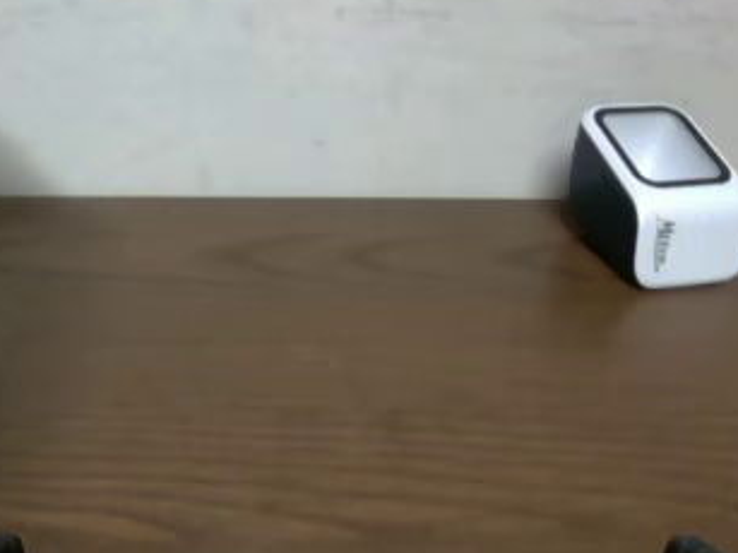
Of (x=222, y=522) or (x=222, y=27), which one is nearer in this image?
(x=222, y=522)

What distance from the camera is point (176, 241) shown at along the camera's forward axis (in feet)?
1.781

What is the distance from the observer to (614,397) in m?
0.412

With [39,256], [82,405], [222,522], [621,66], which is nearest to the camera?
[222,522]

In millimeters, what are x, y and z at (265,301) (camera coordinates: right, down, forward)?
(-64, 16, 476)

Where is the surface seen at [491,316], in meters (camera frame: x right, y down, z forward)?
(0.073, 0.024, 0.476)

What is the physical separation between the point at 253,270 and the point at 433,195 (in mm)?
191

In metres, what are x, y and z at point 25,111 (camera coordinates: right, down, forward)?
(-0.257, -0.123, 0.575)

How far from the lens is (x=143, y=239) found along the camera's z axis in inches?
21.27

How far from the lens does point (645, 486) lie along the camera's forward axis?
35.2cm

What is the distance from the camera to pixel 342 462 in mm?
354

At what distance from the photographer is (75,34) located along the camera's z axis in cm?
55.2

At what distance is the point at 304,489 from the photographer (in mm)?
338

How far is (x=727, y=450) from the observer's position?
378mm

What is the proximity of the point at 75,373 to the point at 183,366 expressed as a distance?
5.6cm

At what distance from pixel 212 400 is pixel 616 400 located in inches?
8.19

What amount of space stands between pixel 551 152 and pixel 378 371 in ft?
0.960

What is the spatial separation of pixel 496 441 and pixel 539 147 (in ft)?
1.046

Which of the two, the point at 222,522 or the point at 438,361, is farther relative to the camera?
the point at 438,361

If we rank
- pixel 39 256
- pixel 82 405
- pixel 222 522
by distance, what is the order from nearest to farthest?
pixel 222 522, pixel 82 405, pixel 39 256

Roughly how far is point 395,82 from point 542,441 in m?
0.317

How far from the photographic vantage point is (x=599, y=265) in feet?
1.782

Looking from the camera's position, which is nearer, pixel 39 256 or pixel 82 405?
pixel 82 405
